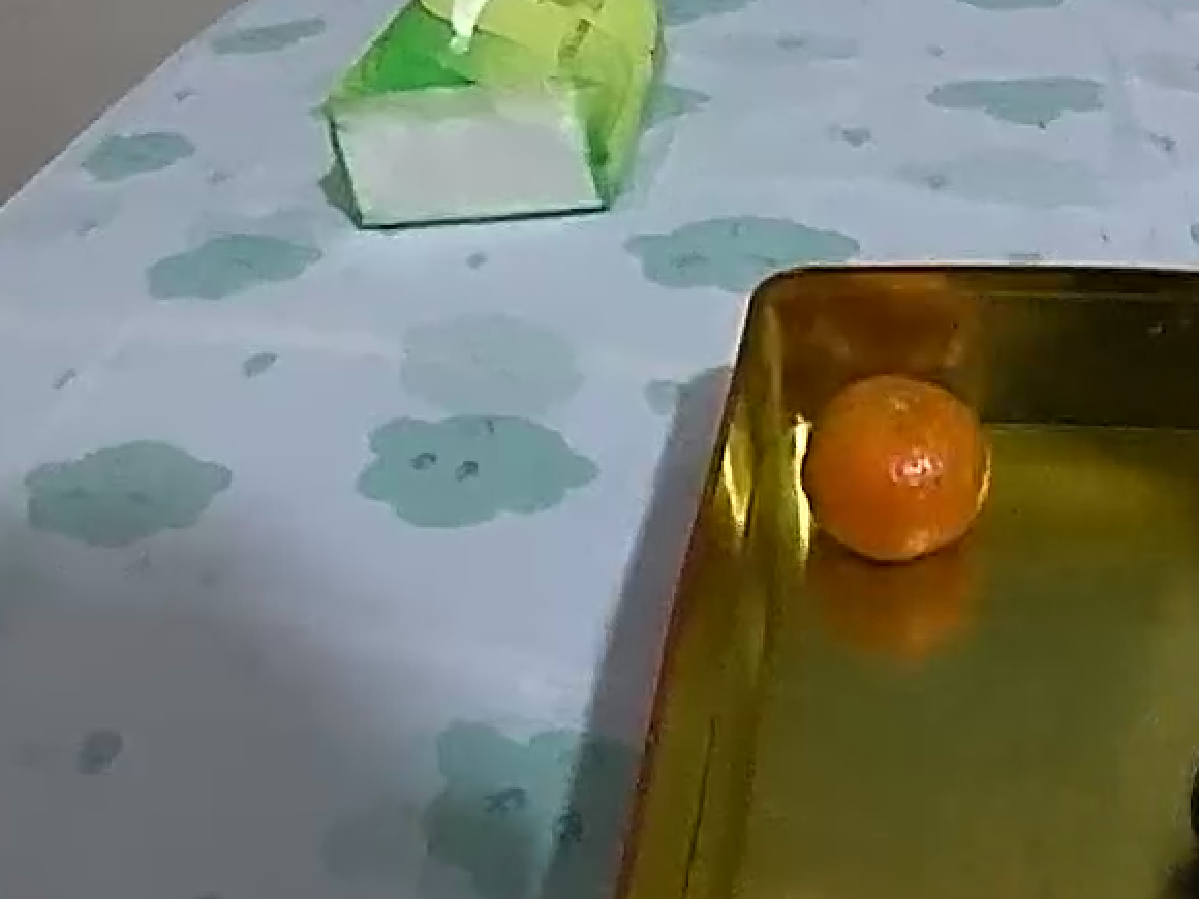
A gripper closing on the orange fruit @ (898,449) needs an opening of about 41 mm.
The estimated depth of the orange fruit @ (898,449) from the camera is 269 mm.
